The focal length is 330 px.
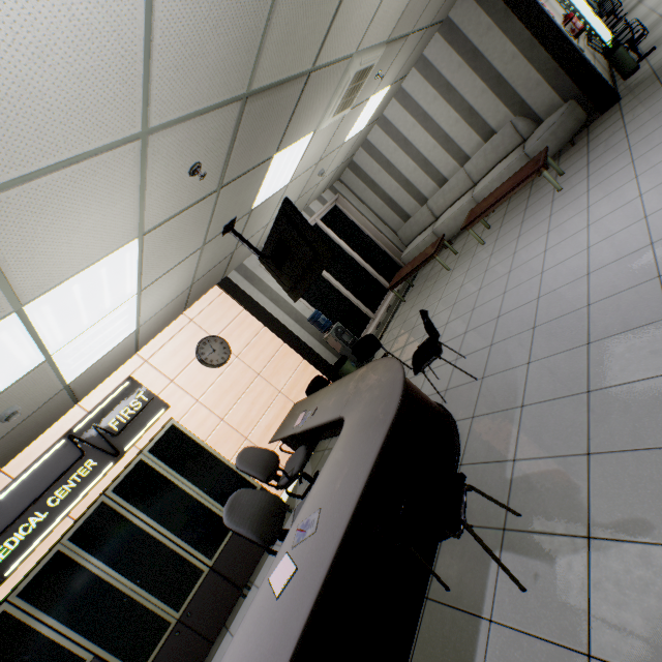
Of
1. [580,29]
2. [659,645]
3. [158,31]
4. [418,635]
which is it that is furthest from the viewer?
[580,29]

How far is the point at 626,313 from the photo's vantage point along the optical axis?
8.33ft

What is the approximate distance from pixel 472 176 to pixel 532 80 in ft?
6.09

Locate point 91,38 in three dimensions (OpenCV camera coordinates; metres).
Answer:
(-0.99, -1.20, 1.36)

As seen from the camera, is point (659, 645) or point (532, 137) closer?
point (659, 645)

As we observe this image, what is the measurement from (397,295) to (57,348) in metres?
6.49

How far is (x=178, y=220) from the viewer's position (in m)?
3.14

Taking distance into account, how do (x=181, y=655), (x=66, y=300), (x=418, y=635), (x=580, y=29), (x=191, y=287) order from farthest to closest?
(x=580, y=29) → (x=191, y=287) → (x=181, y=655) → (x=66, y=300) → (x=418, y=635)

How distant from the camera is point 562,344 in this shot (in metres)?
2.85

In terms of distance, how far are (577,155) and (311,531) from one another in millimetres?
6935

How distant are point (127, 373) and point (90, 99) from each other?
4308 mm

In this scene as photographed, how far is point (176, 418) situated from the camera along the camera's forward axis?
200 inches

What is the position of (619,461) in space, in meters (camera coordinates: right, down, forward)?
(1.63, 0.74, 1.87)

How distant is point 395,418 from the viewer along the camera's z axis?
264 cm

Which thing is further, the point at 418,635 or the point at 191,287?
the point at 191,287

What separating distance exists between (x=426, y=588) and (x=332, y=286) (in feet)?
20.9

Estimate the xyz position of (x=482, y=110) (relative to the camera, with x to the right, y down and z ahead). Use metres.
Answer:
(3.11, -4.53, 6.79)

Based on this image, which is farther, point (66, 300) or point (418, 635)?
point (66, 300)

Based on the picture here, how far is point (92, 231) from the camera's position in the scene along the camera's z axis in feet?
7.30

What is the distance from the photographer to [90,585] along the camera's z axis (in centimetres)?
356

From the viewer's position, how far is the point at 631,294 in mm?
2631

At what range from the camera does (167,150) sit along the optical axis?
7.44 feet

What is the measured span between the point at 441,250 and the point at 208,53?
7563mm
